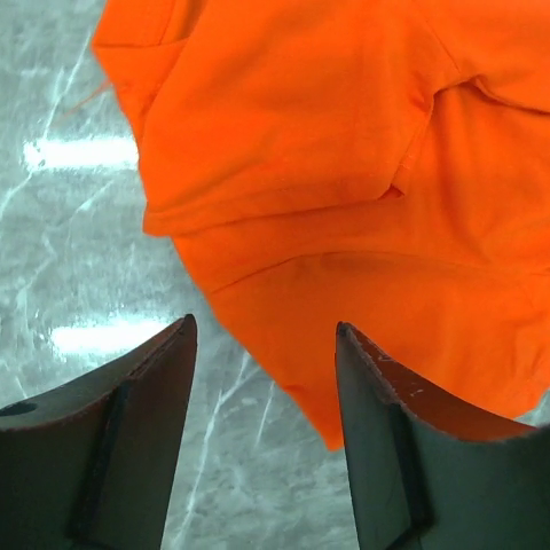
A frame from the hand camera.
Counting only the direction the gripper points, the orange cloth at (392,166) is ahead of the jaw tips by 0.113 metres.
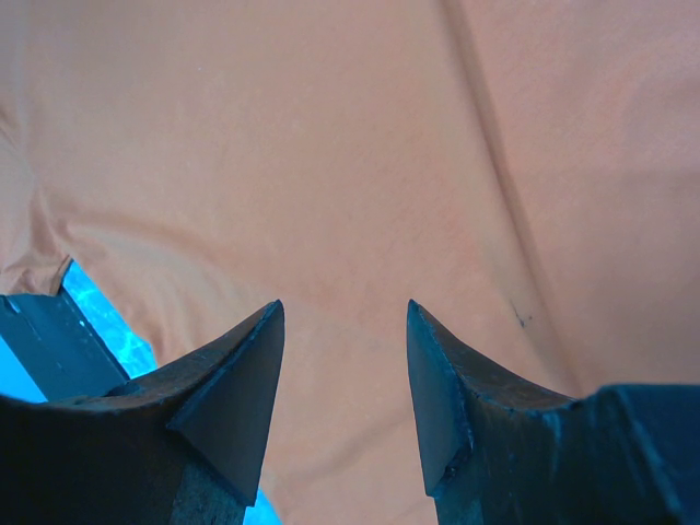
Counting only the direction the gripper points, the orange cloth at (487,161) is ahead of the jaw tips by 0.099 metres.
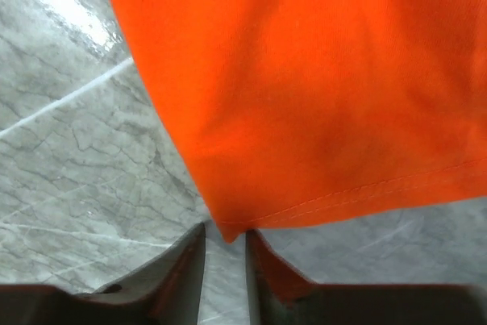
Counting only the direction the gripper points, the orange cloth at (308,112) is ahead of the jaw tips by 0.013 metres.
